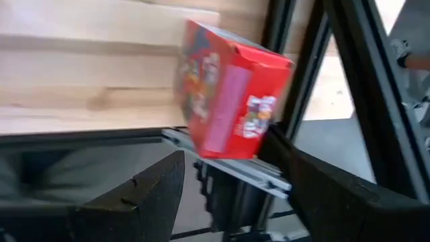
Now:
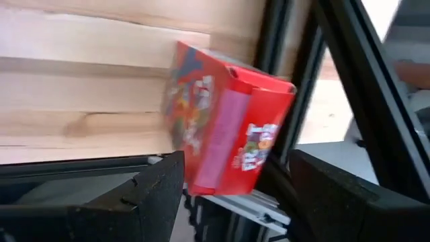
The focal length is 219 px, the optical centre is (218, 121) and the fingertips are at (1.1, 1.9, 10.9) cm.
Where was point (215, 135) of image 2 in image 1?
[220, 106]
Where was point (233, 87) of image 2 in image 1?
[236, 63]
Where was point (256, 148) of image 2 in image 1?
[257, 118]
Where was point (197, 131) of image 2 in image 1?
[204, 103]
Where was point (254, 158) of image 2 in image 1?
[254, 126]
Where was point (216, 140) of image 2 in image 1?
[220, 110]
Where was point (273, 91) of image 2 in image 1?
[273, 67]
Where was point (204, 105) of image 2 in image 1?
[211, 80]
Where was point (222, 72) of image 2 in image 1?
[226, 50]
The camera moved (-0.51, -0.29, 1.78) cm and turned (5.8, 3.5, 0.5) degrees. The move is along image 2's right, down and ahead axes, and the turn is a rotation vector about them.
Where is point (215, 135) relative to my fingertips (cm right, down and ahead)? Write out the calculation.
Match in image 1: (220, 106)
Lens distortion: small
Corrected for the turn = (220, 106) rotated by (-5.8, -3.5, -0.5) degrees = (207, 128)
Disparity in x = 207 - 215 = -8 px, too small to triangulate
Depth ≈ 10.7 cm
Right of the camera = (x - centre x) × depth / focal length = (215 - 218) × 10.7 / 219 = -0.1 cm
Down from the camera = (y - centre y) × depth / focal length = (135 - 121) × 10.7 / 219 = 0.7 cm
Offset = (right, down, depth) - fingertips = (-0.1, 0.7, 10.7) - (1.1, 1.9, 10.9) = (-1.2, -1.2, -0.2) cm
Would closing now pinch that exact spot? maybe
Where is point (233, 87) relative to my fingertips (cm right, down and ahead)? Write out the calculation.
Match in image 1: (236, 63)
Lens distortion: small
Corrected for the turn = (236, 63) rotated by (-5.8, -3.5, -0.5) degrees = (222, 86)
Disparity in x = 222 - 233 = -11 px
Pixels from centre = 222 - 218 = 4 px
Depth = (focal length × move right - pixels from centre × move ahead) / disparity = (219 × (-0.51) - 4 × 1.78) / (-11) = (-111.69 - 7.12) / (-11) = -118.81 / (-11) = 10.8 cm
Right of the camera = (x - centre x) × depth / focal length = (233 - 218) × 10.8 / 219 = 0.7 cm
Down from the camera = (y - centre y) × depth / focal length = (87 - 121) × 10.8 / 219 = -1.7 cm
Offset = (right, down, depth) - fingertips = (0.7, -1.7, 10.8) - (1.1, 1.9, 10.9) = (-0.4, -3.6, -0.1) cm
Would closing now pinch that exact spot? no
